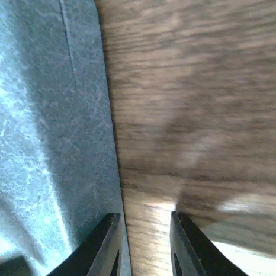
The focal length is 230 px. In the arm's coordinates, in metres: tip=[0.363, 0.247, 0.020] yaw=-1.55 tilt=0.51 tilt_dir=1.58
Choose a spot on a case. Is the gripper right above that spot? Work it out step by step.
Case: at (25, 130)
Spot straight below the gripper: (153, 215)
Offset right in the image ~ -0.023 m
Offset up in the image ~ 0.047 m
Image right, in the arm's axes = (cos(yaw), sin(yaw)) = (cos(-1.55), sin(-1.55)) = (0.021, -1.000)
Image up, in the arm's axes = (-sin(yaw), cos(yaw)) = (1.000, 0.021)
Move = offset right * image right + offset up * image up = -0.023 * (0.021, -1.000) + 0.047 * (1.000, 0.021) = (0.047, 0.024) m
Goal = tip + move = (0.363, 0.247) + (0.047, 0.024) = (0.410, 0.271) m
Distance to move = sqrt(0.047**2 + 0.024**2) = 0.053 m
Lined up (within 0.02 m)? 0.053 >= 0.02, so no
